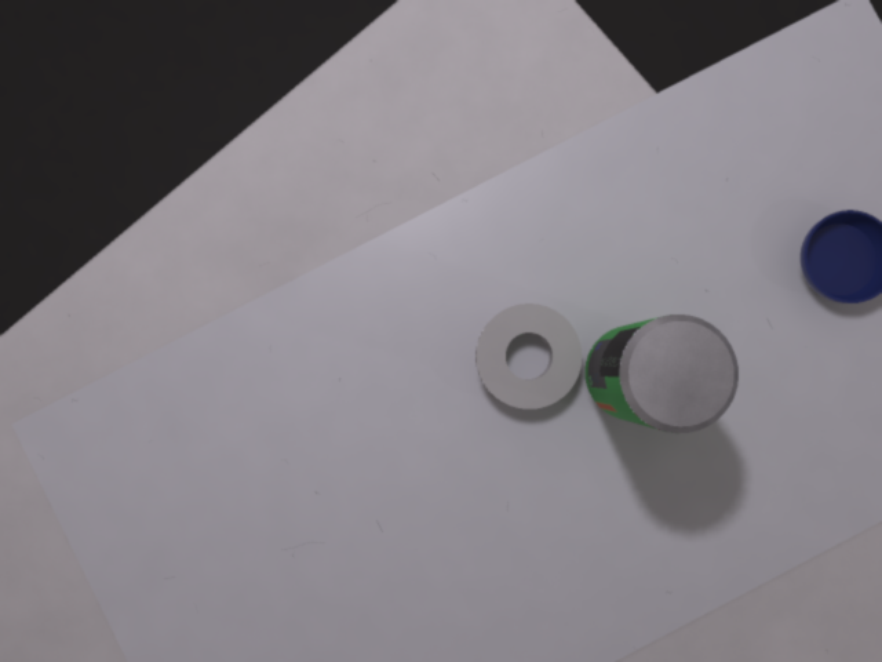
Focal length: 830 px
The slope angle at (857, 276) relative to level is 0 deg.
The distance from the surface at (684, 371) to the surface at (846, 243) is 21cm.
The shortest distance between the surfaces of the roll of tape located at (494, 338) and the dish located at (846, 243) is 16cm.
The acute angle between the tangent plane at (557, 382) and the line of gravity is 90 deg.
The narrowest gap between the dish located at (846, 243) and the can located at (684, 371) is 10cm.
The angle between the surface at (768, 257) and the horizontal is 0 deg.
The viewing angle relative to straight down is 3 deg.
